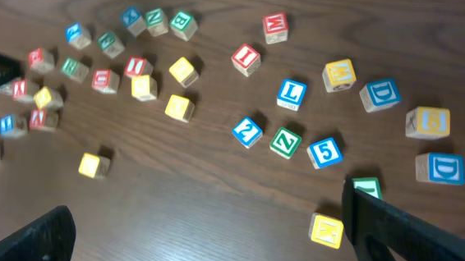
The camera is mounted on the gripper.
The straight-line distance between the gripper tips and the yellow cube at pixel <325, 233> is 11 in.
From the end effector fingertips to the blue-lettered cube at pixel <323, 151> it is 11 in.
